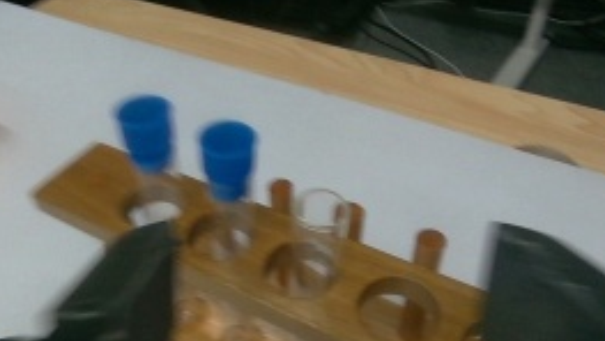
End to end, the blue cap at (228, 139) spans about 2 cm.
